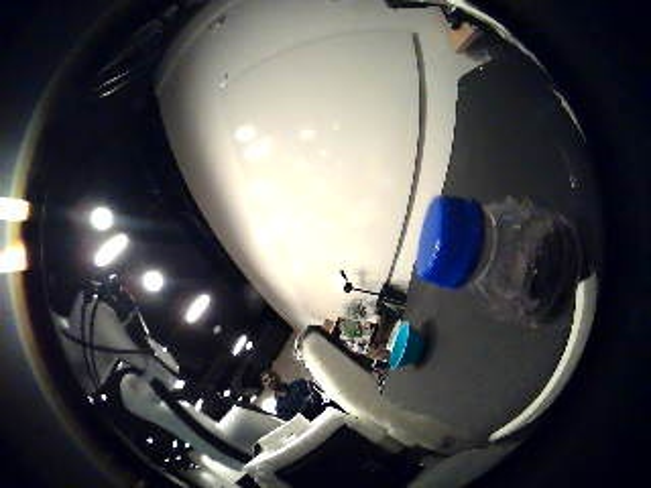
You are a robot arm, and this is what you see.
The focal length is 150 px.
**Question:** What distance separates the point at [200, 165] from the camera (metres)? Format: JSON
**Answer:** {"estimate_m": 1.46}

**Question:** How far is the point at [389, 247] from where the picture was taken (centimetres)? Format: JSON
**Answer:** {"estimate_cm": 102}

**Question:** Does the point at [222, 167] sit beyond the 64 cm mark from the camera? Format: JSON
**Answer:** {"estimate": true}

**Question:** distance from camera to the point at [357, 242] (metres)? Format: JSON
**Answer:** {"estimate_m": 1.14}

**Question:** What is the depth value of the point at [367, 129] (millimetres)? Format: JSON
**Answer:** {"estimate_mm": 613}

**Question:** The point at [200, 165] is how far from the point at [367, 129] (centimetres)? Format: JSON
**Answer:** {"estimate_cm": 187}

